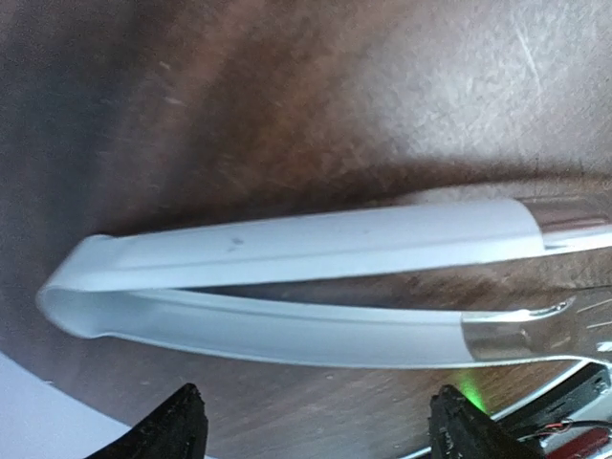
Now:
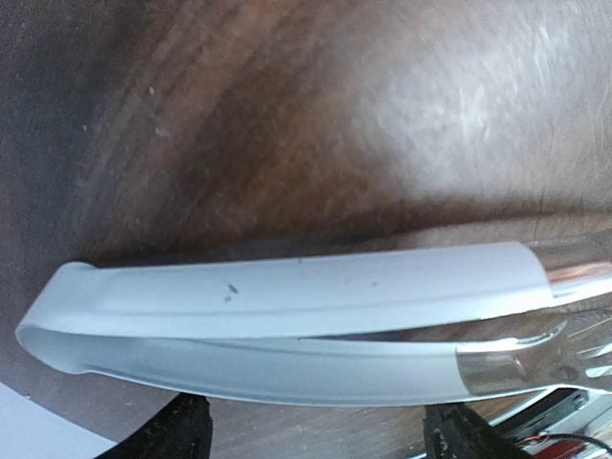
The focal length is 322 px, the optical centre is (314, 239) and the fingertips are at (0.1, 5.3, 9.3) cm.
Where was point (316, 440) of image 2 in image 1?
[332, 422]
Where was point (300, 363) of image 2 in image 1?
[309, 327]
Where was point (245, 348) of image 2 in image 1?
[254, 314]
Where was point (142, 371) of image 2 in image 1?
[156, 334]
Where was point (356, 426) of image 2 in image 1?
[371, 407]
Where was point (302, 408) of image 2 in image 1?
[314, 382]
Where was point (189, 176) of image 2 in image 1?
[198, 139]
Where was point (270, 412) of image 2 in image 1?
[283, 389]
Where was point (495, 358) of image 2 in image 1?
[503, 328]
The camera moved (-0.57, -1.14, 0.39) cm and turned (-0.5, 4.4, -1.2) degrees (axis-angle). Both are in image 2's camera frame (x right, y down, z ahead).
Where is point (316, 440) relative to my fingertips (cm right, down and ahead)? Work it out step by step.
Same point in image 1: (332, 422)
Lens distortion: too large to triangulate
Estimated depth ~ 15.0 cm
Right of the camera ~ 0.1 cm
Down from the camera ~ 10.8 cm
Offset = (right, down, depth) - fingertips = (0.1, 10.8, 15.0) - (0.1, 5.3, 9.3) = (0.0, 5.5, 5.7) cm
Between the fingers? no
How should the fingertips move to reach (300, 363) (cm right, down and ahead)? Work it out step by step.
Same point in image 1: (309, 327)
Lens distortion: too large to triangulate
Estimated depth ~ 9.4 cm
Right of the camera ~ -0.4 cm
Down from the camera ~ 3.8 cm
Offset = (right, down, depth) - fingertips = (-0.4, 3.8, 9.4) - (0.1, 5.3, 9.3) = (-0.5, -1.5, 0.1) cm
Between the fingers? maybe
